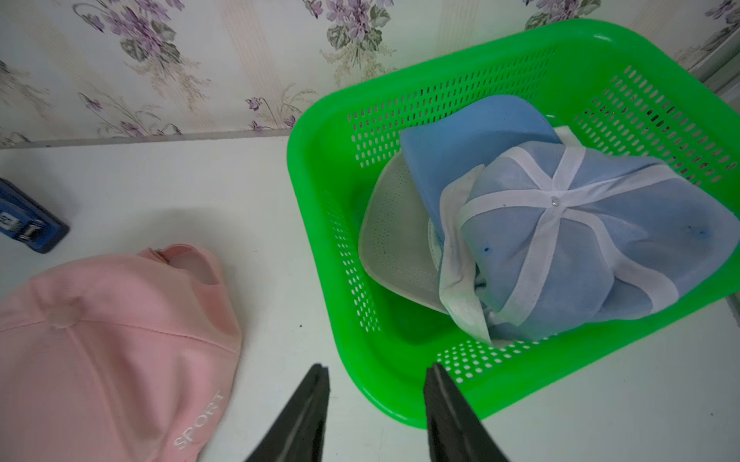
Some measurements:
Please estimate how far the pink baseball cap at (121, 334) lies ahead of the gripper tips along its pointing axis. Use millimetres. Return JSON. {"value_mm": 67}
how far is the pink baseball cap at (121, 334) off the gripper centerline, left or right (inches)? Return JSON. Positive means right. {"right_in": -6.9}
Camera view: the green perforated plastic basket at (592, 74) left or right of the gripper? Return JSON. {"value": "right"}
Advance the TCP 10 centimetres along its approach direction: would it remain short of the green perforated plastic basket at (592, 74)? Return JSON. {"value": true}
